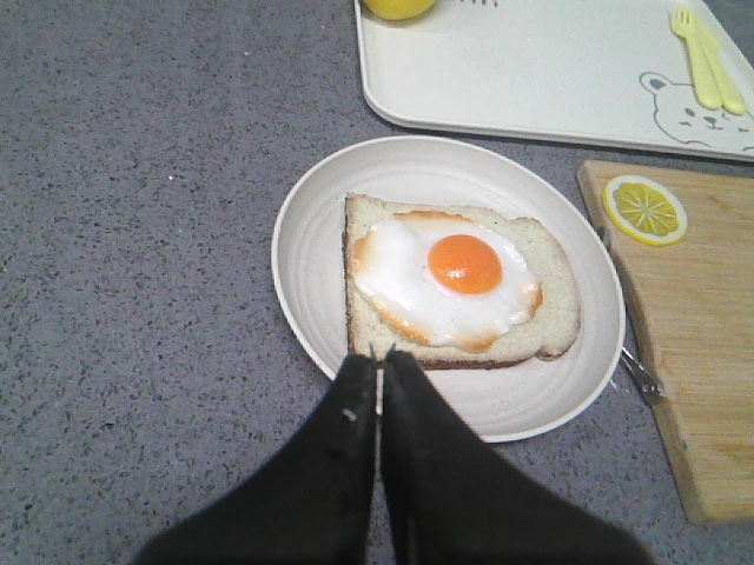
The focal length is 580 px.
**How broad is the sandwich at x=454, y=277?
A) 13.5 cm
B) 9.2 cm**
A

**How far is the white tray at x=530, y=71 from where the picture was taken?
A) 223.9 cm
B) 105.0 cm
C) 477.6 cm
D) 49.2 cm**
D

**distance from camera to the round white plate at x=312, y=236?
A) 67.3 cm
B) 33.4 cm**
B

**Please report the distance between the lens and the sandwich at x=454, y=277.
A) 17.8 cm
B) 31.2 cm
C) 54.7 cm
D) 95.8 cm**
B

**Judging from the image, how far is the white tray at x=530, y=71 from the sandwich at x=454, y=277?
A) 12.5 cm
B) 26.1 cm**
B

